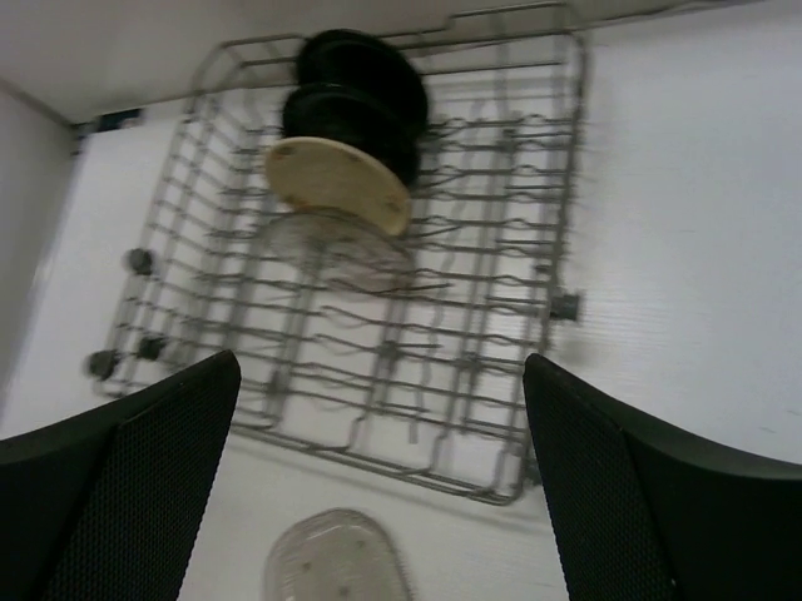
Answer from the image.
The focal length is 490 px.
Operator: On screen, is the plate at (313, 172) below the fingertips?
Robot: No.
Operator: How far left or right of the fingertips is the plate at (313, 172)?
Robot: Left 8.2 centimeters.
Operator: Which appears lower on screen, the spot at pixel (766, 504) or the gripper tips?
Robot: The spot at pixel (766, 504).
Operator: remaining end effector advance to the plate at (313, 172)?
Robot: 32.7 centimeters.
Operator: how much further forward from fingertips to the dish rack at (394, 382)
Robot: 16.9 centimeters.
